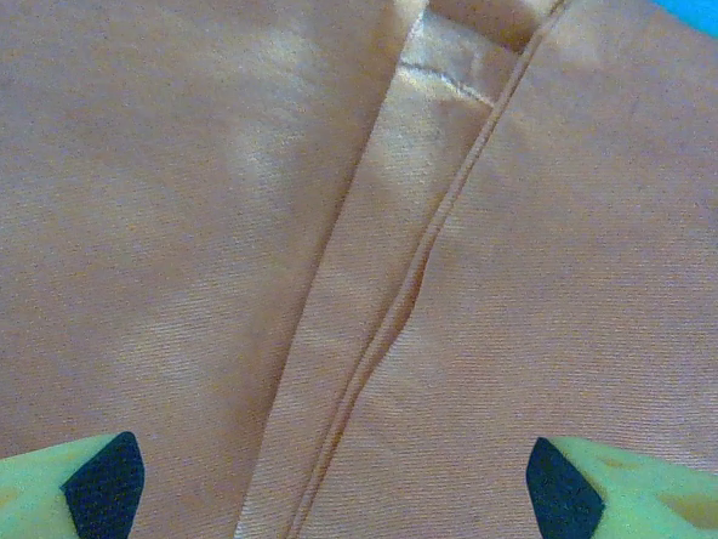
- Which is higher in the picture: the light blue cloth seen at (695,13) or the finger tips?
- the light blue cloth seen at (695,13)
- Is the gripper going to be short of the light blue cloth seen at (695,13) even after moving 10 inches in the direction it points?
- no
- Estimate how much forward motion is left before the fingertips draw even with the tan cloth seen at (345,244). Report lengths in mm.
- 83 millimeters
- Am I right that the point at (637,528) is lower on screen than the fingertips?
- yes
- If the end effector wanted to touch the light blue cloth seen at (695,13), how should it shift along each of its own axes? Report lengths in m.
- 0.120 meters right, 0.073 meters up and 0.117 meters forward
